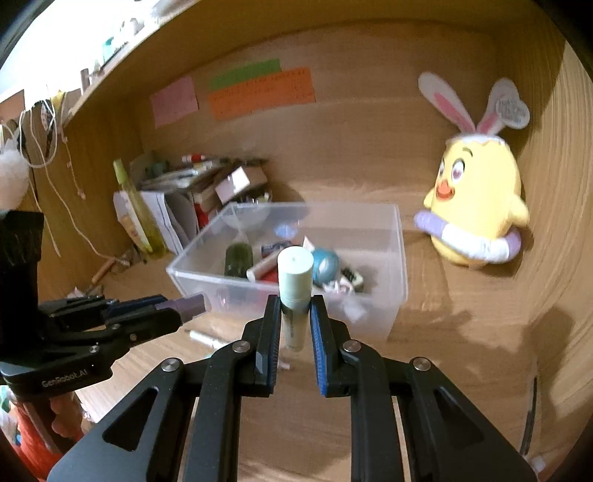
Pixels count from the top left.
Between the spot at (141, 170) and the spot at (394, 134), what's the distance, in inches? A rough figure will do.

21 inches.

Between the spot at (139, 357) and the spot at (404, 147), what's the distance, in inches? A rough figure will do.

20 inches.

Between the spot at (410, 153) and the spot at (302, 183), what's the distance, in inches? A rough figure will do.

8 inches.

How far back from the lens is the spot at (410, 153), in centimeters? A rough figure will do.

32 centimeters.

